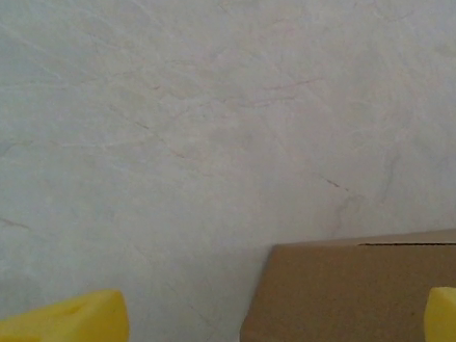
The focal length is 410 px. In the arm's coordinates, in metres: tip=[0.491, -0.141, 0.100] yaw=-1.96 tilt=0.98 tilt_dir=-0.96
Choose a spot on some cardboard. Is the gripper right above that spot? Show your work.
Cardboard: at (332, 336)
Going straight down, the gripper lands at: (145, 303)
Error right in the image ≈ 0.045 m
Error up in the image ≈ -0.011 m
Image right, in the arm's axes = (cos(yaw), sin(yaw)) = (cos(-1.96), sin(-1.96)) = (-0.379, -0.925)
Image up, in the arm's axes = (-sin(yaw), cos(yaw)) = (0.925, -0.379)
Move = error right · image right + error up · image up = 0.045 · (-0.379, -0.925) + (-0.011) · (0.925, -0.379) = (-0.027, -0.037) m
Goal = tip + move = (0.491, -0.141) + (-0.027, -0.037) = (0.464, -0.178) m
Distance to move = √((-0.027)² + (-0.037)²) = 0.046 m
Lined up (within 0.02 m)? 0.046 ≥ 0.02, so no
